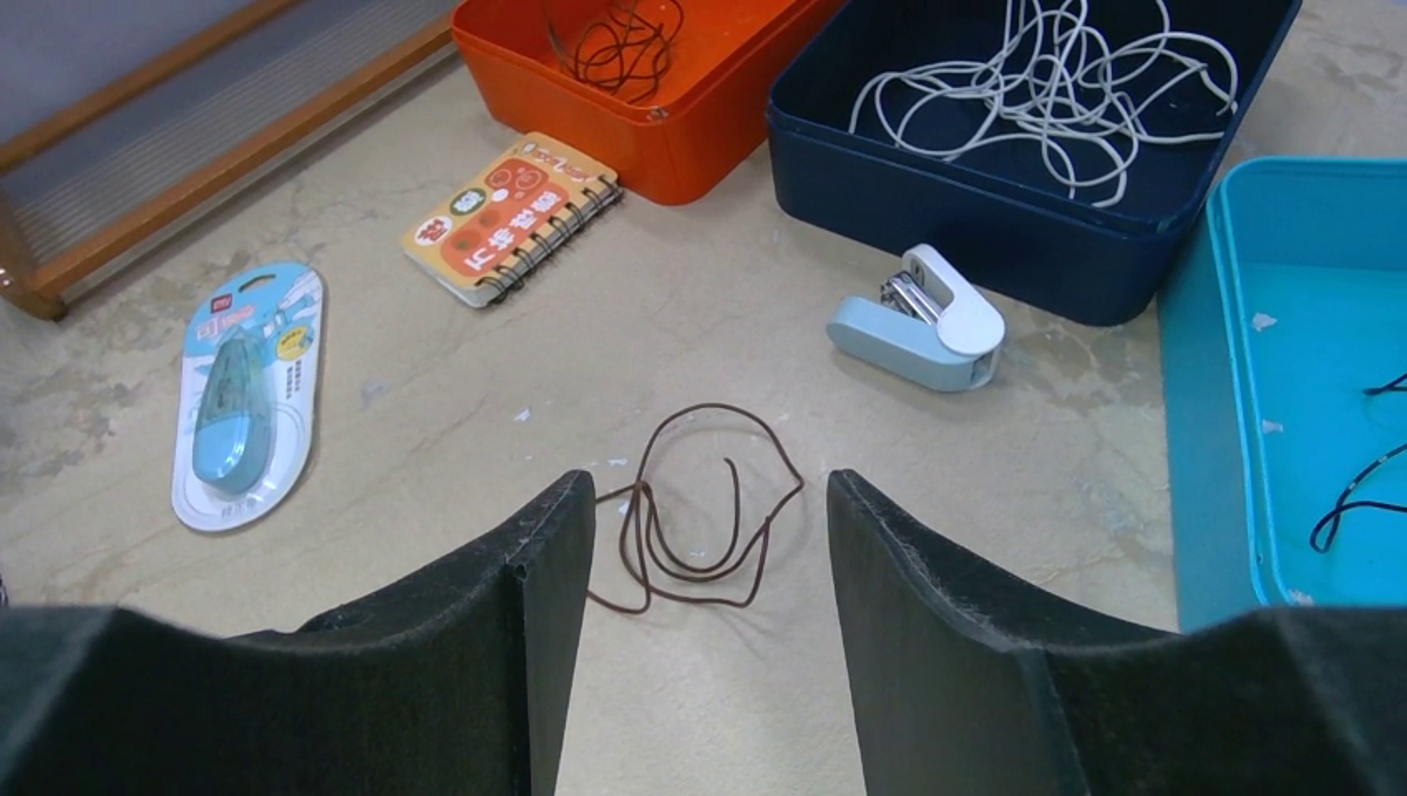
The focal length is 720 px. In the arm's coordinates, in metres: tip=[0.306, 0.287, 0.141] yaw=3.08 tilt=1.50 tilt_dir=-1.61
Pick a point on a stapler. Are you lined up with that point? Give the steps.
Stapler: at (929, 332)
Where the gripper would land, going straight down: (778, 656)
Gap right in the picture ≈ 0.069 m
Gap up in the picture ≈ 0.116 m
Picture right, in the arm's axes = (cos(yaw), sin(yaw)) = (cos(3.08), sin(3.08)) = (-0.998, 0.062)
Picture up, in the arm's axes = (-sin(yaw), cos(yaw)) = (-0.062, -0.998)
Move = gap right × picture right + gap up × picture up = 0.069 × (-0.998, 0.062) + 0.116 × (-0.062, -0.998) = (-0.076, -0.111) m
Target = tip + move = (0.306, 0.287) + (-0.076, -0.111) = (0.230, 0.176) m
Distance to move = √((-0.076)² + (-0.111)²) = 0.135 m
Lined up (within 0.02 m)? 0.135 ≥ 0.02, so no
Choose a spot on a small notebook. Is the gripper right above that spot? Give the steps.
Small notebook: at (515, 214)
Where the gripper would land, going straight down: (778, 656)
Gap right in the picture ≈ -0.128 m
Gap up in the picture ≈ 0.232 m
Picture right, in the arm's axes = (cos(yaw), sin(yaw)) = (cos(3.08), sin(3.08)) = (-0.998, 0.062)
Picture up, in the arm's axes = (-sin(yaw), cos(yaw)) = (-0.062, -0.998)
Move = gap right × picture right + gap up × picture up = -0.128 × (-0.998, 0.062) + 0.232 × (-0.062, -0.998) = (0.113, -0.239) m
Target = tip + move = (0.306, 0.287) + (0.113, -0.239) = (0.419, 0.048) m
Distance to move = √(0.113² + (-0.239)²) = 0.264 m
Lined up (within 0.02 m)? 0.264 ≥ 0.02, so no
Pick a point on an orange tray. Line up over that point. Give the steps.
Orange tray: at (671, 140)
Where the gripper would land, going straight down: (778, 656)
Gap right in the picture ≈ -0.035 m
Gap up in the picture ≈ 0.233 m
Picture right, in the arm's axes = (cos(yaw), sin(yaw)) = (cos(3.08), sin(3.08)) = (-0.998, 0.062)
Picture up, in the arm's axes = (-sin(yaw), cos(yaw)) = (-0.062, -0.998)
Move = gap right × picture right + gap up × picture up = -0.035 × (-0.998, 0.062) + 0.233 × (-0.062, -0.998) = (0.020, -0.235) m
Target = tip + move = (0.306, 0.287) + (0.020, -0.235) = (0.326, 0.052) m
Distance to move = √(0.020² + (-0.235)²) = 0.236 m
Lined up before moving (within 0.02 m)? 0.236 ≥ 0.02, so no
